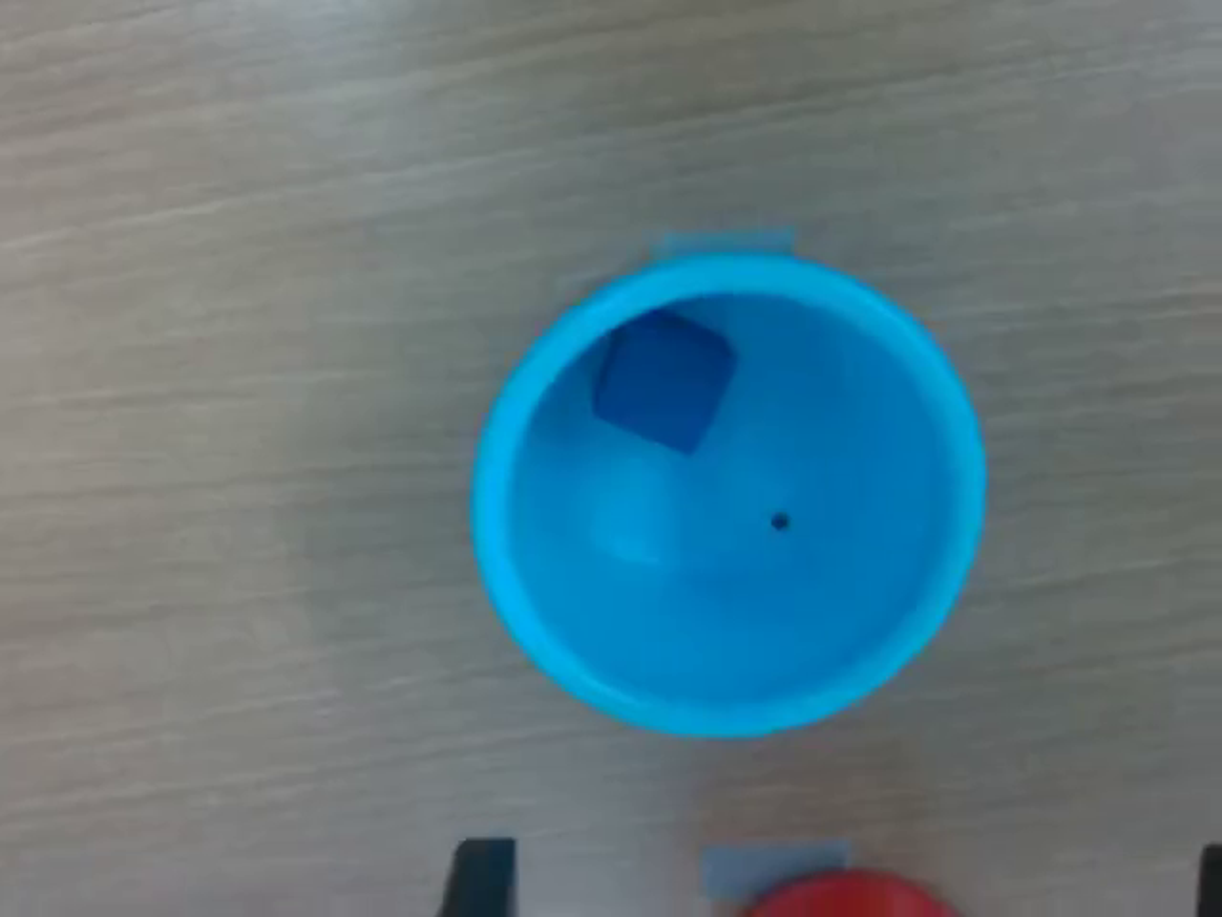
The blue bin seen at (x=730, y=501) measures 0.100 metres across.
